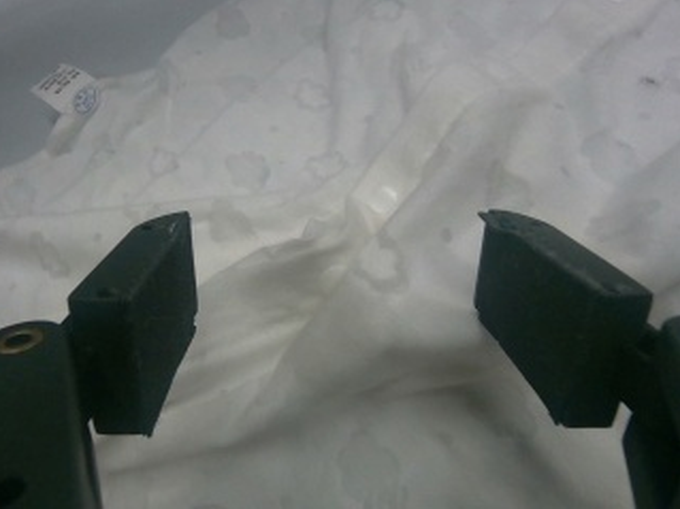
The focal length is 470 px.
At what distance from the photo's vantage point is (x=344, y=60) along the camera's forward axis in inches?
6.80

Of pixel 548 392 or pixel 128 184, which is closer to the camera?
pixel 548 392

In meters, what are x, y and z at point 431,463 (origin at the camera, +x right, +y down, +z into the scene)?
(0.023, 0.053, 0.119)

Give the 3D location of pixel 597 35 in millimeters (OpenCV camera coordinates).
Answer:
(84, -72, 158)

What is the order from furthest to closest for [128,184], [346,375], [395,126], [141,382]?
[128,184] > [395,126] > [346,375] > [141,382]

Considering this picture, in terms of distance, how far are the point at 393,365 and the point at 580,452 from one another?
0.048 m

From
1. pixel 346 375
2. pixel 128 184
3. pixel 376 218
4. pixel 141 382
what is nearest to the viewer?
pixel 141 382

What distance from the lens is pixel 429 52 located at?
6.11 inches

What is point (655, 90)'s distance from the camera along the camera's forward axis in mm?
149

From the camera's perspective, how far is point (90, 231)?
155 millimetres

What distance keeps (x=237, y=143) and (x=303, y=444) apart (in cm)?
11.0

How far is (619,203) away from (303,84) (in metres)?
0.116

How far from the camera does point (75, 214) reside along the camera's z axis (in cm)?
16.1

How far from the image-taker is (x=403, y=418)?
12.4 cm

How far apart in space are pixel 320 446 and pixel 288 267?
0.164ft

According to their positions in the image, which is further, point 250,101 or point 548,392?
point 250,101

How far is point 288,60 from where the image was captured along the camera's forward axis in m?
0.188

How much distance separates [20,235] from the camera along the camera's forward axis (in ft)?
0.530

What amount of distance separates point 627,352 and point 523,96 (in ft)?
0.310

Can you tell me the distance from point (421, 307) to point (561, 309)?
0.116 ft

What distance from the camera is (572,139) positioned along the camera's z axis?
0.146 meters

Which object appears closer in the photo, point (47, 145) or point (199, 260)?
point (199, 260)

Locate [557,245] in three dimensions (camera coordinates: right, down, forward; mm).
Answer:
(37, -1, 83)
